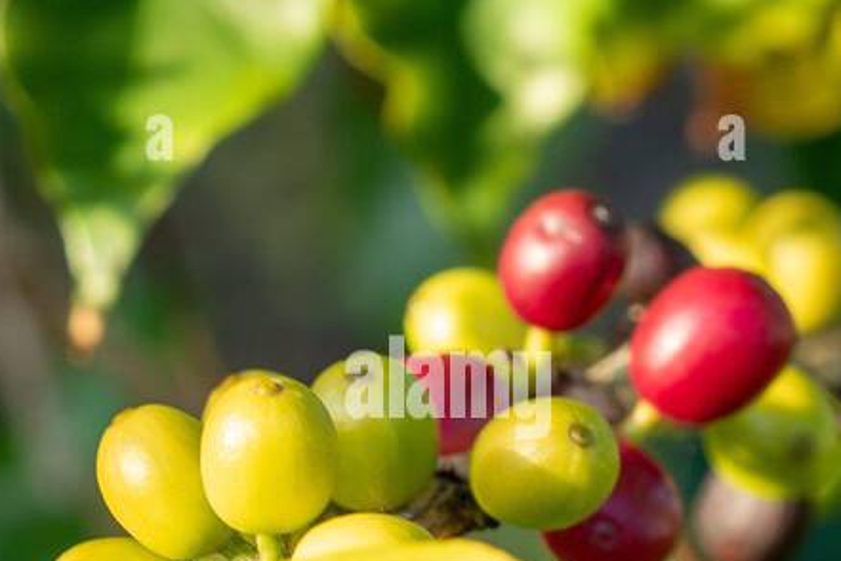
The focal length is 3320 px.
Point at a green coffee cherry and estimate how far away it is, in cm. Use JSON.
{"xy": [267, 455], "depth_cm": 27.3}
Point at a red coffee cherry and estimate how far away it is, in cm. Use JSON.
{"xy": [710, 344], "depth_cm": 29.6}
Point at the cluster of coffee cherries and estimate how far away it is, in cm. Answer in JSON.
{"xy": [521, 443], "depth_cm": 28.2}
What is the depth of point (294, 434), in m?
0.273
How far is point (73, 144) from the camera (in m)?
0.336
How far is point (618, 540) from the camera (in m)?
0.293
